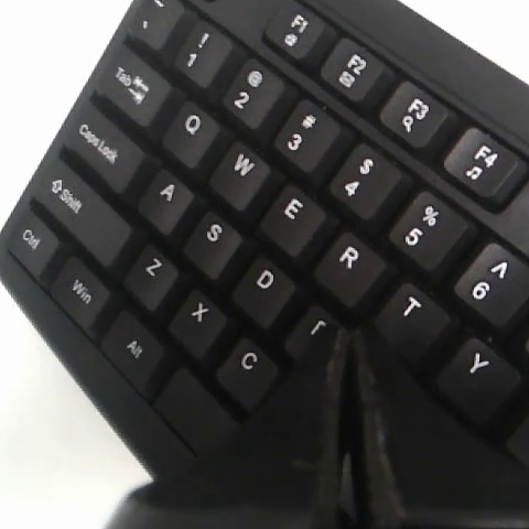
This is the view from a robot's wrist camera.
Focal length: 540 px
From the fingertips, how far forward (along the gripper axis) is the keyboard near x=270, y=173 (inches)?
Roughly 1.4 inches.
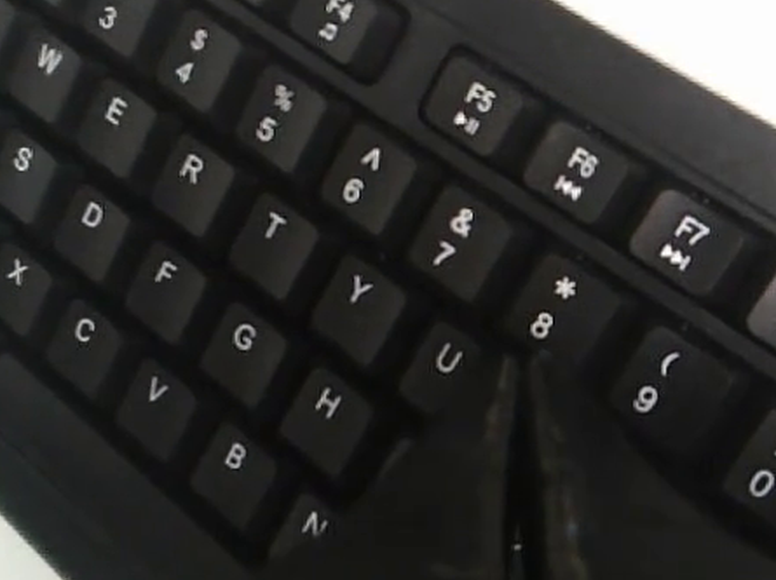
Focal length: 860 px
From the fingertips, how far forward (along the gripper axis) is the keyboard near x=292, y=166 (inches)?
Roughly 1.5 inches.
